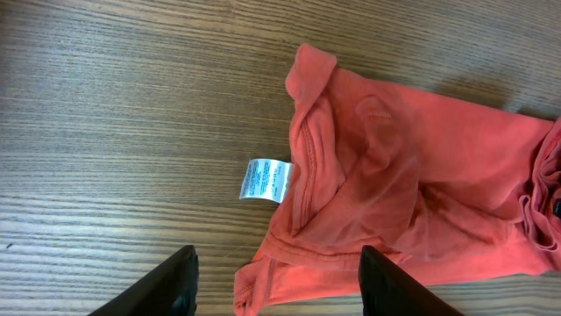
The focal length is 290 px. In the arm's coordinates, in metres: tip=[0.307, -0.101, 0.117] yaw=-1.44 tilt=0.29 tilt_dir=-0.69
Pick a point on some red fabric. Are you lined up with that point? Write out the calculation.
Red fabric: at (415, 184)
Spot straight below the gripper: (243, 160)
Gap right in the image ~ 0.132 m
Gap up in the image ~ -0.018 m
Image right, in the arm's axes = (cos(yaw), sin(yaw)) = (cos(-1.44), sin(-1.44)) = (0.130, -0.991)
Image up, in the arm's axes = (-sin(yaw), cos(yaw)) = (0.991, 0.130)
Move = gap right * image right + gap up * image up = 0.132 * (0.130, -0.991) + (-0.018) * (0.991, 0.130) = (-0.001, -0.133) m
New position = tip + move = (0.307, -0.101) + (-0.001, -0.133) = (0.306, -0.234) m
Distance to move = sqrt((-0.001)**2 + (-0.133)**2) = 0.133 m
Lined up (within 0.02 m)? 0.133 >= 0.02, so no
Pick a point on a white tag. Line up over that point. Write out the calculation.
White tag: at (269, 171)
Spot straight below the gripper: (243, 160)
Gap right in the image ~ 0.019 m
Gap up in the image ~ -0.010 m
Image right, in the arm's axes = (cos(yaw), sin(yaw)) = (cos(-1.44), sin(-1.44)) = (0.130, -0.991)
Image up, in the arm's axes = (-sin(yaw), cos(yaw)) = (0.991, 0.130)
Move = gap right * image right + gap up * image up = 0.019 * (0.130, -0.991) + (-0.010) * (0.991, 0.130) = (-0.007, -0.020) m
New position = tip + move = (0.307, -0.101) + (-0.007, -0.020) = (0.300, -0.121) m
Distance to move = sqrt((-0.007)**2 + (-0.020)**2) = 0.021 m
Lined up to begin with (within 0.02 m)? 0.021 >= 0.02, so no
